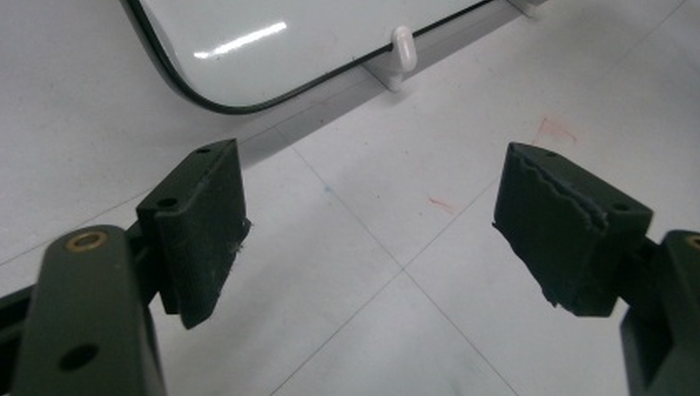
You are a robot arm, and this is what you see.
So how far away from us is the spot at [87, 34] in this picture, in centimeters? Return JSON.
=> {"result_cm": 17.7}
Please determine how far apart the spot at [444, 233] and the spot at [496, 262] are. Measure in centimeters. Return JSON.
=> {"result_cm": 2.8}
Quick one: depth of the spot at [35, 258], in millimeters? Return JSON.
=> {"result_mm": 125}
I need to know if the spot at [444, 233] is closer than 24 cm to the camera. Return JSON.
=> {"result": true}
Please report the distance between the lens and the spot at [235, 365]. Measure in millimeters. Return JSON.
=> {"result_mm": 124}
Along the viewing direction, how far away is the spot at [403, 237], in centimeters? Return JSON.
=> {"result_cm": 16.6}
